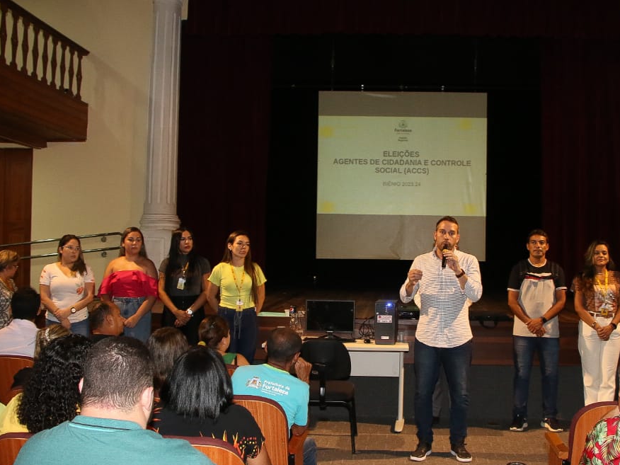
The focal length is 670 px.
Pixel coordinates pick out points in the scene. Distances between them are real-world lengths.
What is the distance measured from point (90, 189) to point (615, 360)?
6234mm

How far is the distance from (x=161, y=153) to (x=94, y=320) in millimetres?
4781

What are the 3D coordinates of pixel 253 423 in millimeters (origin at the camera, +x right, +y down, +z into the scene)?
(-182, 618, 2182)

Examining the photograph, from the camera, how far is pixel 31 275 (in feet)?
27.7

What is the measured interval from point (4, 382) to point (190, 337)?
1.95 meters

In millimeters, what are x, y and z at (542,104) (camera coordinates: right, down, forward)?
(2806, -1547, 7973)

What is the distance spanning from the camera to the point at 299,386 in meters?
2.83

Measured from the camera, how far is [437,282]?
411 cm

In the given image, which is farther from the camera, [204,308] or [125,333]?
[204,308]

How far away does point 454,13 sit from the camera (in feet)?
24.6

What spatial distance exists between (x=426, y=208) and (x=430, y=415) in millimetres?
4220

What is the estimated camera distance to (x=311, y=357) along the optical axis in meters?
4.23

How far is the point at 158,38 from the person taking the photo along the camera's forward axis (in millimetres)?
8068

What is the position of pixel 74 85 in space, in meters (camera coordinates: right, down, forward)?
(-2.73, -1.71, 8.11)

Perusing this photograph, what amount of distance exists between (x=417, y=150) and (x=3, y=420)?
6.34 meters

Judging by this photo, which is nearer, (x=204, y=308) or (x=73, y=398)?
(x=73, y=398)

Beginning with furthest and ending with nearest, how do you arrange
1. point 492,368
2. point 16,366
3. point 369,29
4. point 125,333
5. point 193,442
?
point 369,29
point 492,368
point 125,333
point 16,366
point 193,442

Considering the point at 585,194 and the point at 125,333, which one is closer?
the point at 125,333

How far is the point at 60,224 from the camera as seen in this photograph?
8.41 metres

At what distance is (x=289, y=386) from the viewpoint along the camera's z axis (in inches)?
110

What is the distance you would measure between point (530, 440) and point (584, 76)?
502 cm

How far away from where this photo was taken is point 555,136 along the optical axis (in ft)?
25.8

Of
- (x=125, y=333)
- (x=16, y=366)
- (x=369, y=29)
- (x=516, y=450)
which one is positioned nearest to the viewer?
(x=16, y=366)
